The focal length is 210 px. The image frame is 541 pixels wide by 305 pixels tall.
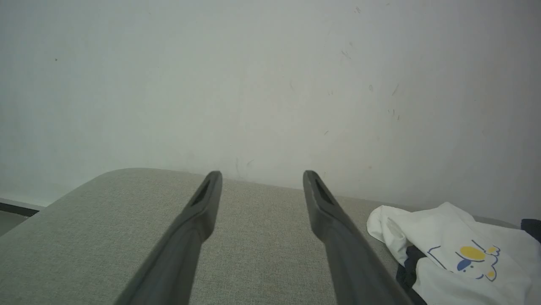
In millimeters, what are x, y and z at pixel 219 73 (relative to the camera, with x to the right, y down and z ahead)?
(-126, -186, 524)

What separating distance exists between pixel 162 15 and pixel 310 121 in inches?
17.36

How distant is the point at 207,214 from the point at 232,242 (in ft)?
0.78

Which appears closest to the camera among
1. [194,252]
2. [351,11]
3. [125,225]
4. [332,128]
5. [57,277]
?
[194,252]

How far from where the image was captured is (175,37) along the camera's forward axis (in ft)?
1.62

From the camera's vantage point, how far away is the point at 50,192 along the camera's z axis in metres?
0.67

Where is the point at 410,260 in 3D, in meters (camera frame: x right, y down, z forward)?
(0.182, 0.145, 0.261)

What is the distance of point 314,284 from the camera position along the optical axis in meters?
0.24

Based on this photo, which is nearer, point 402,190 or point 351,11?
point 351,11

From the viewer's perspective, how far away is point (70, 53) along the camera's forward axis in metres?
0.51

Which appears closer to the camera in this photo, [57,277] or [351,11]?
[57,277]

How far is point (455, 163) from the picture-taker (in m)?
0.59

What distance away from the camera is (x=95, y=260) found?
24.0 centimetres

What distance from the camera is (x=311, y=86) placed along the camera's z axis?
52.8cm

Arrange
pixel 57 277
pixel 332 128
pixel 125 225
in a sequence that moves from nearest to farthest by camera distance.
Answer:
pixel 57 277 < pixel 125 225 < pixel 332 128

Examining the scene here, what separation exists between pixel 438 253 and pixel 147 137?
668mm

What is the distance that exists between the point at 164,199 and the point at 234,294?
21.8cm

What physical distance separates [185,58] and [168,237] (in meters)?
0.54

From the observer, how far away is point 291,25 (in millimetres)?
479

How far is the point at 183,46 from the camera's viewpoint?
1.650ft

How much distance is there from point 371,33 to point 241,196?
47.0 cm

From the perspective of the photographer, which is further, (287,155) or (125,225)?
(287,155)

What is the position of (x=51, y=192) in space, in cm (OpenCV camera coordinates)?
(-73.7, 15.3, 67.3)
